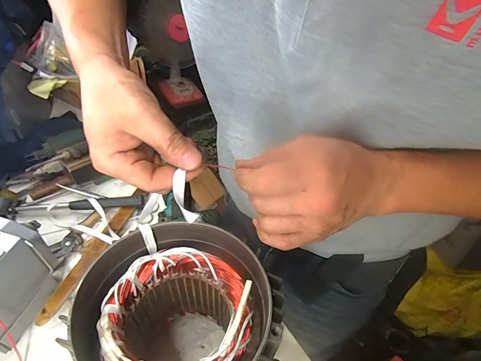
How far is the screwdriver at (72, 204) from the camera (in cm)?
54.8
